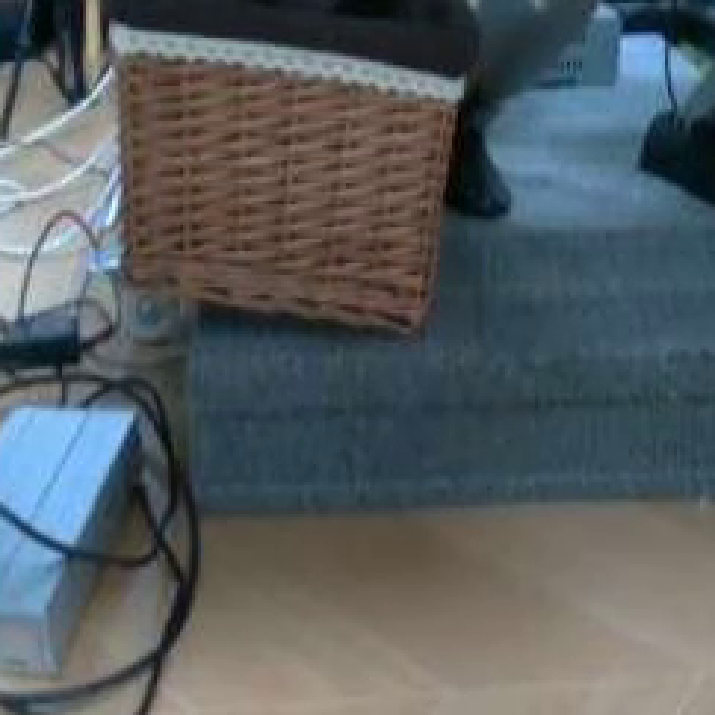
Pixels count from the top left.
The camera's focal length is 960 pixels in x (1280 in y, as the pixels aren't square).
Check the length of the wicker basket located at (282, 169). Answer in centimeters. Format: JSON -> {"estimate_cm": 28.7}
